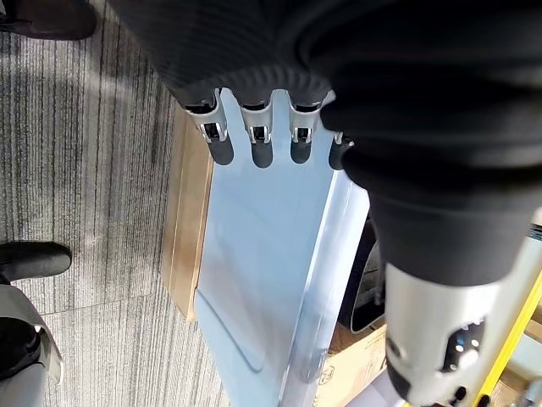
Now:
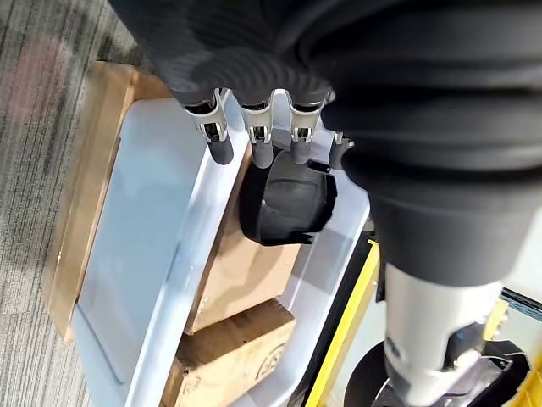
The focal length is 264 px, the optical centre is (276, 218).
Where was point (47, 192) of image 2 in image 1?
[156, 181]
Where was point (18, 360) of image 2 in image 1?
[145, 339]
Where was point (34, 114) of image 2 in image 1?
[138, 107]
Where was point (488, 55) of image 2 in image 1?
on the gripper
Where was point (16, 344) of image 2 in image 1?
[143, 324]
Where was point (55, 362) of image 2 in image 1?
[175, 340]
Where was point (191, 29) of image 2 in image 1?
on the gripper
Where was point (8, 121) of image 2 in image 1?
[118, 116]
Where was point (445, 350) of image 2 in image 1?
on the gripper
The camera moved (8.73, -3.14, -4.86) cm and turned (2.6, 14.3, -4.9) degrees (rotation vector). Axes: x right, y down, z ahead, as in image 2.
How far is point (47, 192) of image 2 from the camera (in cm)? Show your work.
In image 1: (156, 181)
Lens distortion: small
Without the rotation = (156, 181) rotated by (-2.6, -14.3, 4.9) degrees = (69, 173)
Disparity in x = 69 - 47 = 22 px
Pixels from centre = 69 - 276 = -207 px
Depth = (focal length * move right - pixels from centre * move ahead) / disparity = (264 * 8.73 - (-207) * (-4.86)) / 22 = (2304.72 - 1006.02) / 22 = 1298.7 / 22 = 59.0 cm
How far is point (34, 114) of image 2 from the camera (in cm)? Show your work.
In image 1: (138, 107)
Lens distortion: small
Without the rotation = (138, 107) rotated by (-2.6, -14.3, 4.9) degrees = (56, 86)
Disparity in y = 86 - 114 = -28 px
Pixels from centre = 86 - 218 = -132 px
Depth = (focal length * move down - pixels from centre * move ahead) / disparity = (264 * (-3.14) - (-132) * (-4.86)) / (-28) = (-828.96 - 641.52) / (-28) = -1470.48 / (-28) = 52.5 cm
